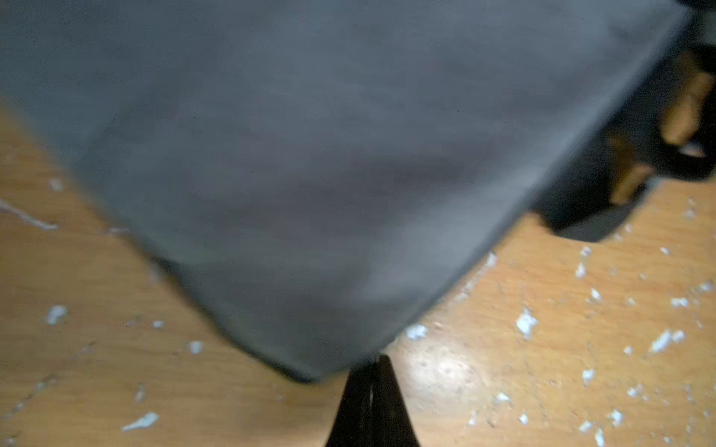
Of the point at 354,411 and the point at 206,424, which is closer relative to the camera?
the point at 354,411

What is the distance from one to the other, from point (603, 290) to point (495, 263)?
0.057 m

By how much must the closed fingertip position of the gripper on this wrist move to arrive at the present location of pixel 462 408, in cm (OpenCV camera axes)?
(4.5, 2.6, 1.3)

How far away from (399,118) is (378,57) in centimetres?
1.9

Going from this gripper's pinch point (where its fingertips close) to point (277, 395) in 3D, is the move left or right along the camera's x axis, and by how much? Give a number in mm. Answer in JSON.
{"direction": "left", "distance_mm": 32}

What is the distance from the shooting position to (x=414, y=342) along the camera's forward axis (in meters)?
0.102

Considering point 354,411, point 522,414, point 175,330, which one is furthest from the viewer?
point 522,414

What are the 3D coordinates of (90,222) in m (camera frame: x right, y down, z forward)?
(-0.091, 0.001, 0.084)

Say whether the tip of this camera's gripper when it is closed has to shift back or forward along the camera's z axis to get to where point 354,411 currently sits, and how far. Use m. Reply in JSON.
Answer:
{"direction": "back", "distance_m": 0.028}

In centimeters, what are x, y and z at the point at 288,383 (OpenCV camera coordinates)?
(-2.7, 5.9, 9.7)

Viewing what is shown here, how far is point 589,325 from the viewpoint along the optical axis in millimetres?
115

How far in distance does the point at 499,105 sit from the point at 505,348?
0.093m

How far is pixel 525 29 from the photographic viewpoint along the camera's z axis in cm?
8.0

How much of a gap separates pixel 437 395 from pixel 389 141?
99mm

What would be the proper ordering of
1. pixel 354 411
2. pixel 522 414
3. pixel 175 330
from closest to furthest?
pixel 354 411, pixel 175 330, pixel 522 414

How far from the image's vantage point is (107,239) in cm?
8.5

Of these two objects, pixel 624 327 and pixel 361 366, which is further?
pixel 624 327

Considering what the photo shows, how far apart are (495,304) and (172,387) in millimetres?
129

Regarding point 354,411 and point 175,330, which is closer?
point 354,411

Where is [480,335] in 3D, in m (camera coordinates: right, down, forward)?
(0.052, 0.046, 0.107)

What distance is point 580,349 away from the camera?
0.115m

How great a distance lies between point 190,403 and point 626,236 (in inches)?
7.60

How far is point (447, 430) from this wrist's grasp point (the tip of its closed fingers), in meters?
0.053

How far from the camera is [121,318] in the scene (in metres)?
0.087

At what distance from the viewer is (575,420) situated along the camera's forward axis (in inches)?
4.67

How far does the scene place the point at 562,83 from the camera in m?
0.082

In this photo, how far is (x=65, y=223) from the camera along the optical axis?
83 millimetres
